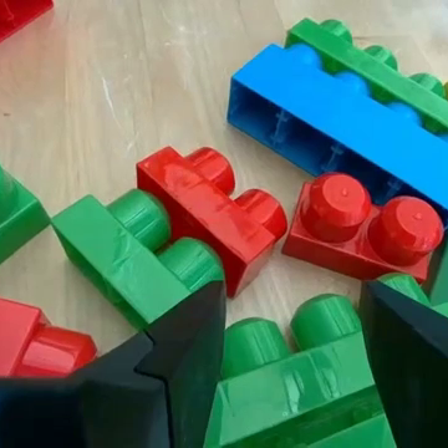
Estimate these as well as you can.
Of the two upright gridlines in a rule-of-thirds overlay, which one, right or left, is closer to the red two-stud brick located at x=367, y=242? right
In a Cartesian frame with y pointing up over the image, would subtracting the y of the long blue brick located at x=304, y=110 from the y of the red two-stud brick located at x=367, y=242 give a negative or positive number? negative
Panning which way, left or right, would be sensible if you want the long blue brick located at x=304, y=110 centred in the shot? right
